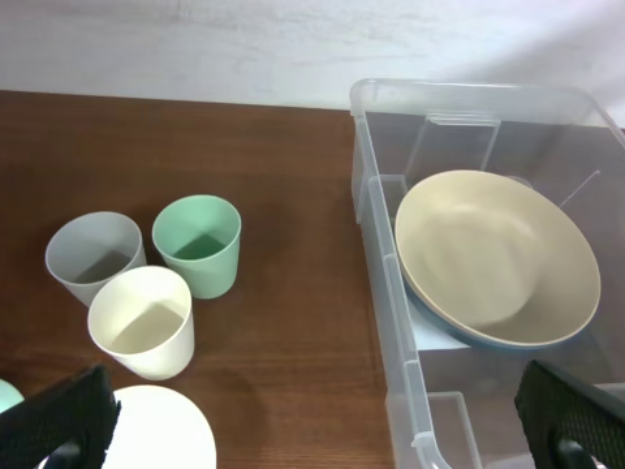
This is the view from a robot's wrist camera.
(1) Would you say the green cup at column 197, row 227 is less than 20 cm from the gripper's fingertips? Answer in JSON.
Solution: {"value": false}
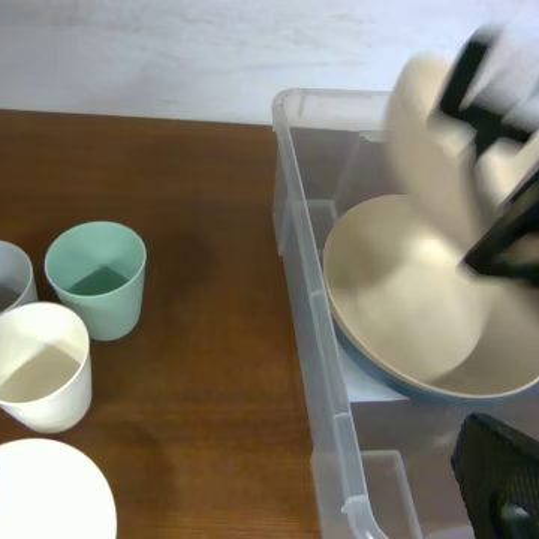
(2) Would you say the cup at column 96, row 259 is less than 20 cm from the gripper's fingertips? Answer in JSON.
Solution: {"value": false}
